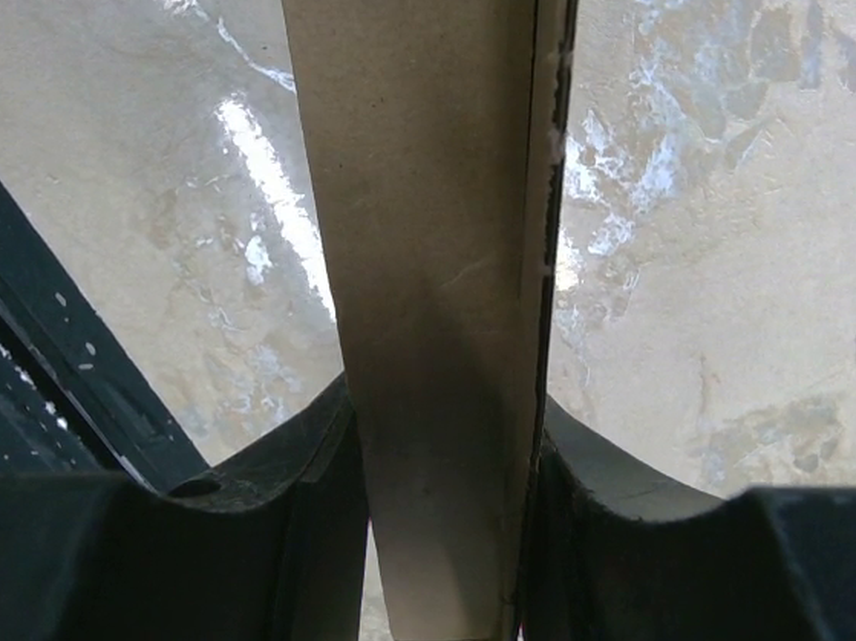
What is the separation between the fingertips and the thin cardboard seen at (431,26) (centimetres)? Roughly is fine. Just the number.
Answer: 9
